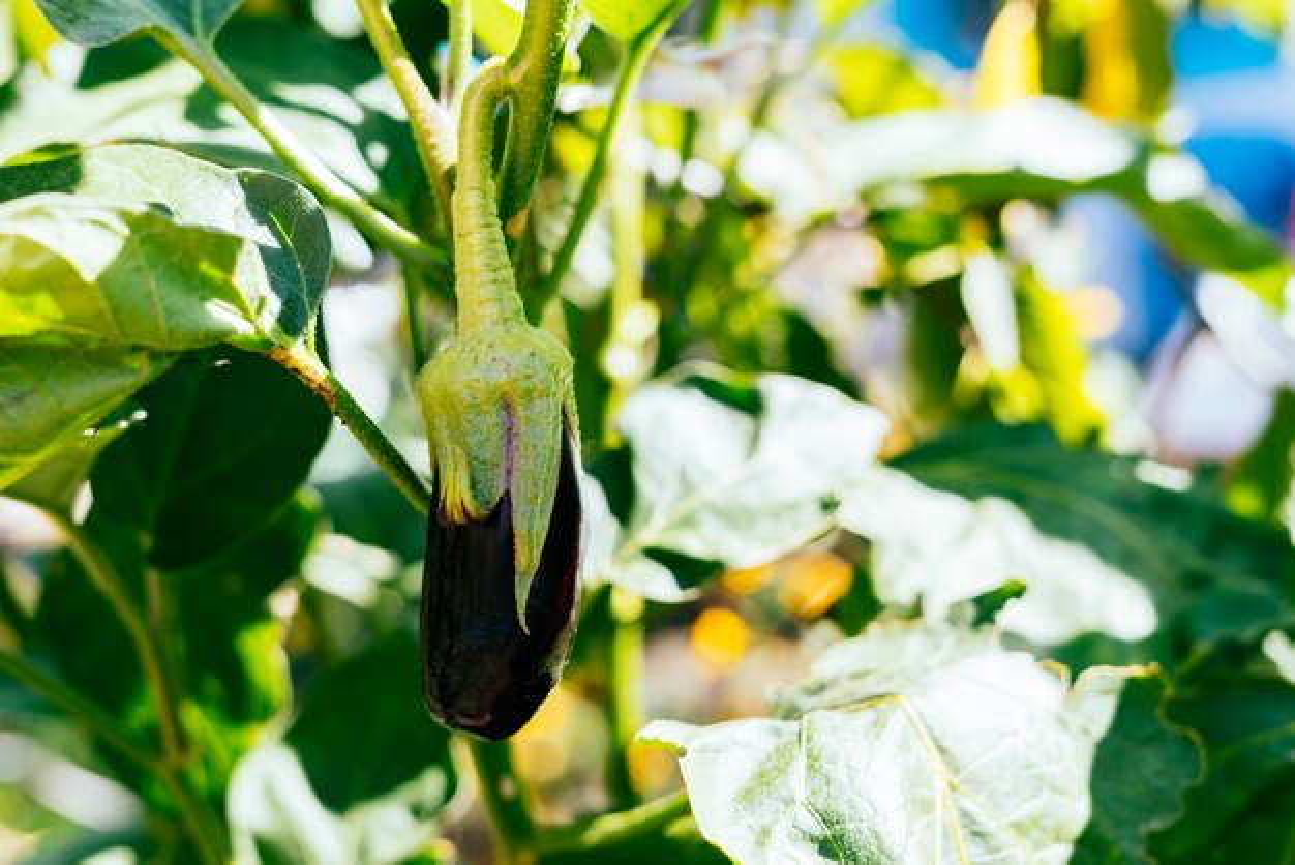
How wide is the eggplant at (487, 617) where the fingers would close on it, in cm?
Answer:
3.8 centimeters
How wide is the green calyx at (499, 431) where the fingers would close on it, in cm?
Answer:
3.5 centimeters
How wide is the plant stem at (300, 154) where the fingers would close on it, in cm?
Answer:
0.7 centimeters
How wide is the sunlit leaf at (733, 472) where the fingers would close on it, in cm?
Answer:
6.8 centimeters
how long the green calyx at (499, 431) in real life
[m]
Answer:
0.072 meters
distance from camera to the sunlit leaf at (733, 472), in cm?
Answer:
74.0 centimeters
